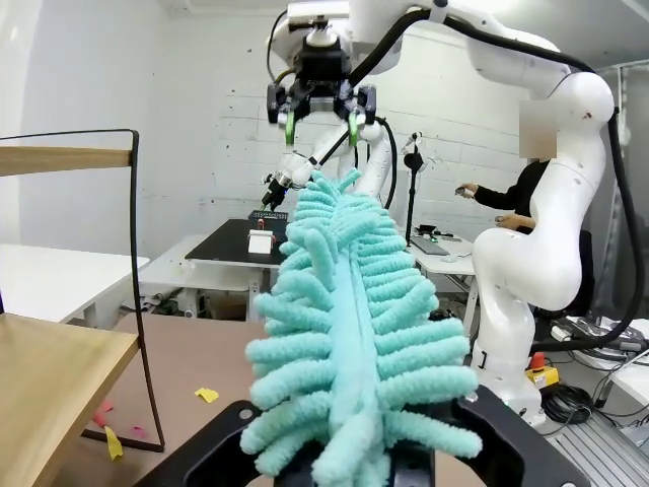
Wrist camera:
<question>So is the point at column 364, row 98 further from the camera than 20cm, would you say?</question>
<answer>yes</answer>
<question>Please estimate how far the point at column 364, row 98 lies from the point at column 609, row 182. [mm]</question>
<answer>3456</answer>
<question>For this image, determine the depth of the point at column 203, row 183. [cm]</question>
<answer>318.3</answer>
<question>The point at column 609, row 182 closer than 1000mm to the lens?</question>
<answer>no</answer>
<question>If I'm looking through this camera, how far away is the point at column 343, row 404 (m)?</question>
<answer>0.081</answer>
